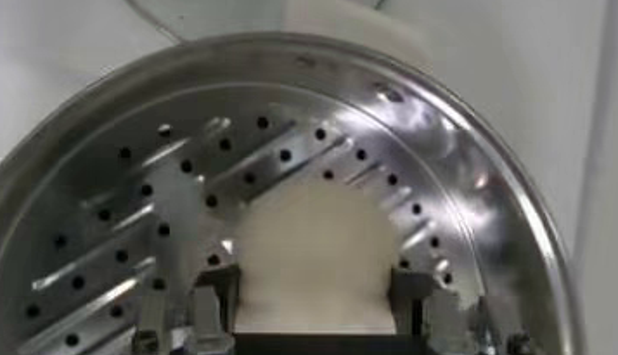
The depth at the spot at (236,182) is 0.311m.
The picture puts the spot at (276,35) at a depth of 0.252m.
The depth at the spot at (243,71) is 0.285m.
